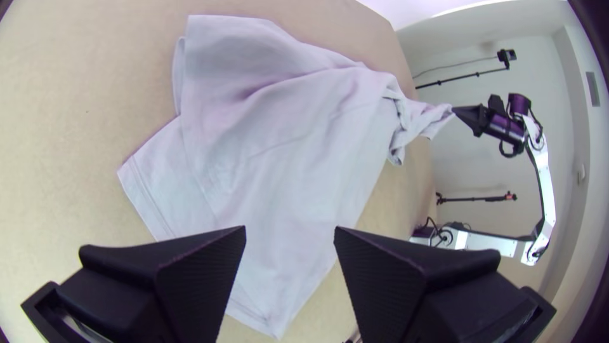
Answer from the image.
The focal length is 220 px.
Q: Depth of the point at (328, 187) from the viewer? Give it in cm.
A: About 29.3 centimetres from the camera.
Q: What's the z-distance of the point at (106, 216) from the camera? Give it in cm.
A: Roughly 13.6 centimetres.
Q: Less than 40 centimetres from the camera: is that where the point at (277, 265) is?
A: Yes
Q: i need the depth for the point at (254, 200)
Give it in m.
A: I'd estimate 0.231 metres.
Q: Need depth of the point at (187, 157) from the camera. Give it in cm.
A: Somewhere near 18.9 centimetres.
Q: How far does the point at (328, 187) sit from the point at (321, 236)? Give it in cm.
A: Roughly 6.9 centimetres in a straight line.
